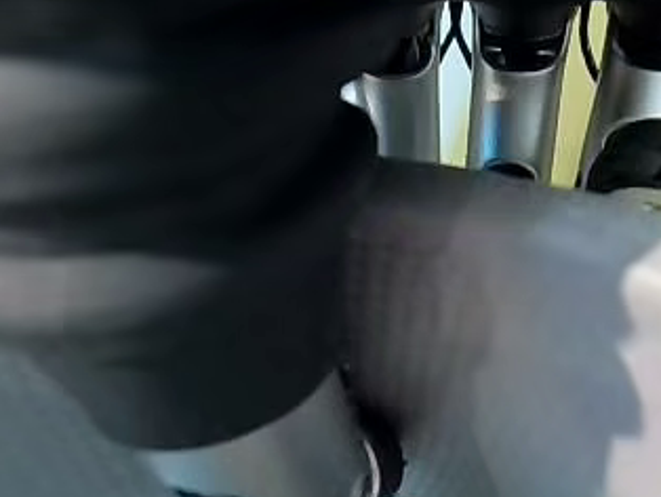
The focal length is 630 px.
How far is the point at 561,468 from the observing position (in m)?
0.087

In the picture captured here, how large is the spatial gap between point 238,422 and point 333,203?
1.01 inches

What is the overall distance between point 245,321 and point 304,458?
0.077ft

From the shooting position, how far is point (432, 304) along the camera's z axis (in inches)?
3.45

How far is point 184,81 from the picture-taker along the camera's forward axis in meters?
0.049

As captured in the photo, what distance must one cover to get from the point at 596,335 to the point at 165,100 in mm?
59

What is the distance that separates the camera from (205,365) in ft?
0.213

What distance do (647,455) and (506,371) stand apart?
0.022 metres

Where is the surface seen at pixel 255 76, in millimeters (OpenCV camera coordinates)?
(-6, -13, 51)

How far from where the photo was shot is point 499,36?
105 millimetres

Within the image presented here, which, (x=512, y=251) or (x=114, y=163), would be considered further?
(x=512, y=251)

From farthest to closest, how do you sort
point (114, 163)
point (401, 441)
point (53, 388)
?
point (401, 441) > point (53, 388) > point (114, 163)

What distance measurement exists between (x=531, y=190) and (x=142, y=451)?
0.056 m

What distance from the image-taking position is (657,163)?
10.7 cm

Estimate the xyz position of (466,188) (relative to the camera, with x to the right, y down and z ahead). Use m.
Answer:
(0.019, -0.008, 0.086)

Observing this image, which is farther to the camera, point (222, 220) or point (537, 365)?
point (537, 365)

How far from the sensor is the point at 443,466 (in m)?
0.096

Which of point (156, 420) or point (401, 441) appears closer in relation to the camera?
point (156, 420)

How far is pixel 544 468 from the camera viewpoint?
3.47 inches

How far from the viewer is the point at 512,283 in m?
0.081

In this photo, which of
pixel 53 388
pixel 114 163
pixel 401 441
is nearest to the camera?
pixel 114 163

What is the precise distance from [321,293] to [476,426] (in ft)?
0.122

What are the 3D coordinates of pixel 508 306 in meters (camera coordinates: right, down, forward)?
(0.024, 0.008, 0.083)
